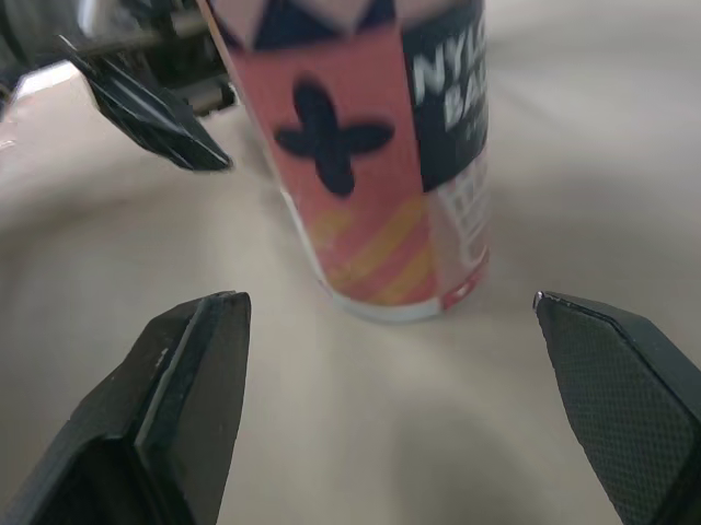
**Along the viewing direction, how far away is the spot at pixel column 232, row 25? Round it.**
About 0.10 metres.

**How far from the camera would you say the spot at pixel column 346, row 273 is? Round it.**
About 0.15 metres.

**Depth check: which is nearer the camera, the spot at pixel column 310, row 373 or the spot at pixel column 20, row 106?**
The spot at pixel column 310, row 373.

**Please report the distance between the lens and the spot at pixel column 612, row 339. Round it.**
About 0.07 metres.

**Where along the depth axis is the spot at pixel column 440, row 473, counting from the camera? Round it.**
About 0.11 metres.

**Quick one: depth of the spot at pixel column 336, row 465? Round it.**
About 0.12 metres.

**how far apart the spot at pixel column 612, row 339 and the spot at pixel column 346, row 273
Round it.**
About 0.09 metres.

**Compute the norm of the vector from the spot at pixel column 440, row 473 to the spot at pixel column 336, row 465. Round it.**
About 0.03 metres.

